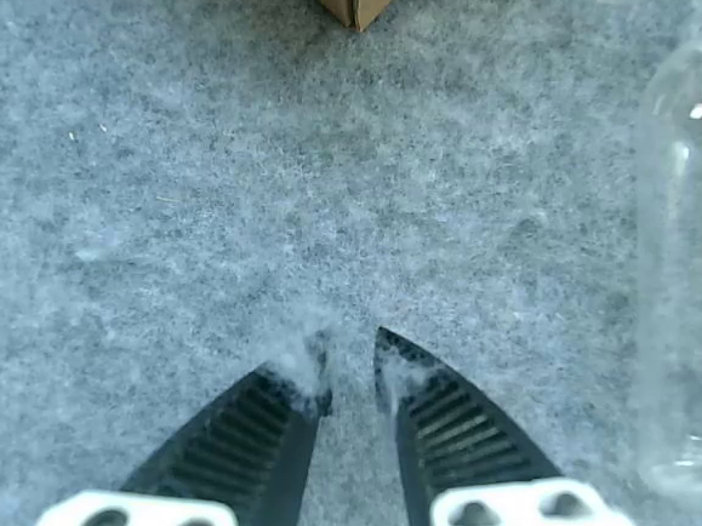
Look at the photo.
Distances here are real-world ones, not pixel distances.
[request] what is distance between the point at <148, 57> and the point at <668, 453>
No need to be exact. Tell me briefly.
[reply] approx 16 cm
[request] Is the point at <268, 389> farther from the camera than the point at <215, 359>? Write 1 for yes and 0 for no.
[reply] 0
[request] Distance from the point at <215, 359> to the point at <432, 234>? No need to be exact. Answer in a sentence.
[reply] They're about 6 cm apart.
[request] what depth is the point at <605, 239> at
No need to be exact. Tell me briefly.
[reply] 13 cm from the camera.
